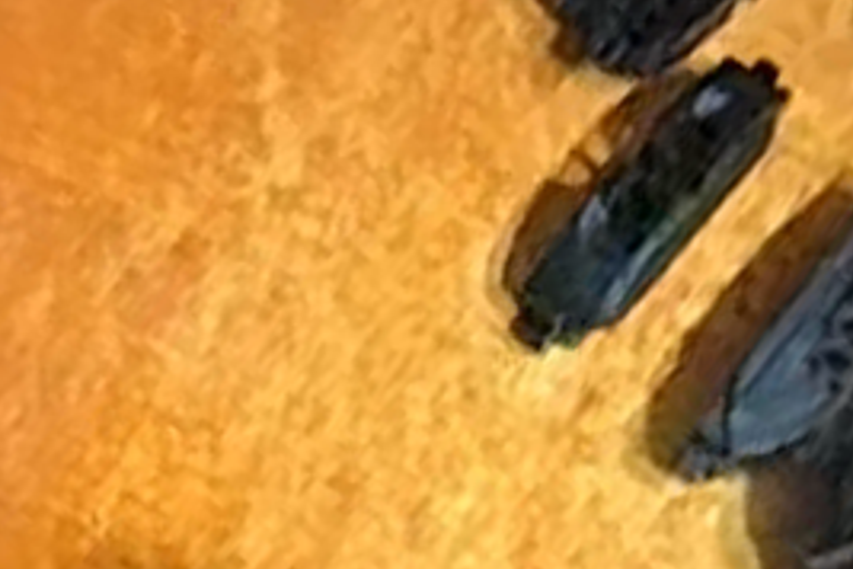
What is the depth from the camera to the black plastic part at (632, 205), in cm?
40.8
